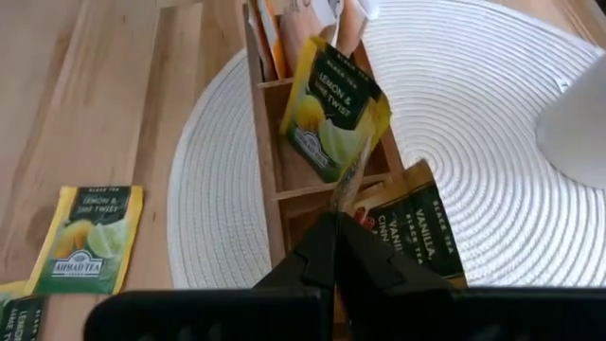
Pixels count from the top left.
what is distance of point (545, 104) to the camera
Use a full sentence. The camera sees point (545, 104) at a depth of 23.0 cm.
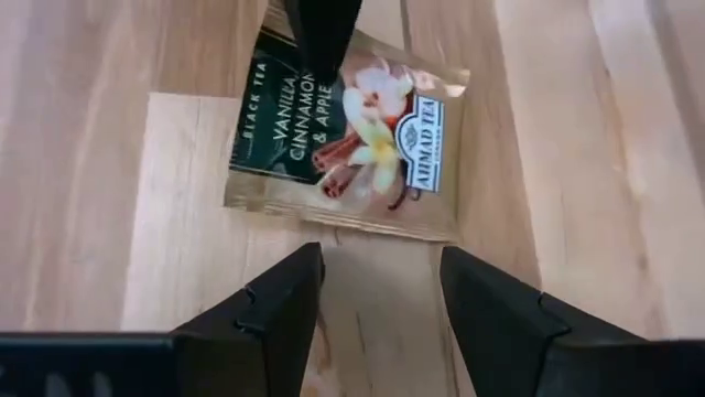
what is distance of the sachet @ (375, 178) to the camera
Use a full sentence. The camera sees the sachet @ (375, 178) at a depth of 11.5 cm.
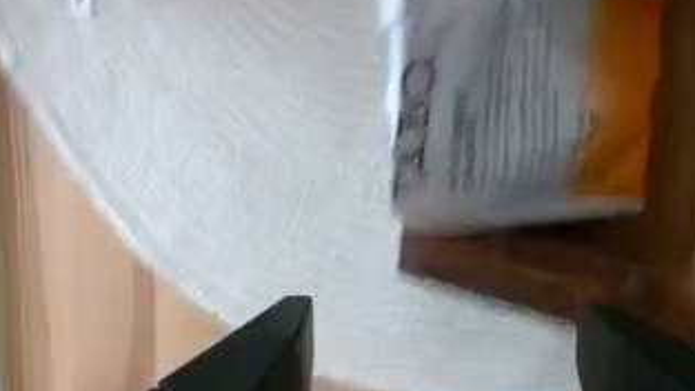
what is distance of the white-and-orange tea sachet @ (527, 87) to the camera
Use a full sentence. The camera sees the white-and-orange tea sachet @ (527, 87) at a depth of 16.1 cm.
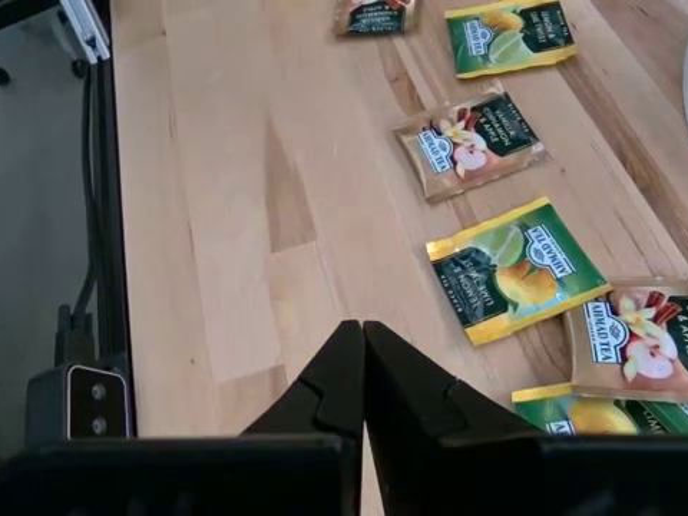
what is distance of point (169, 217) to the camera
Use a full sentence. The camera sees point (169, 217) at a depth of 32.2 cm.
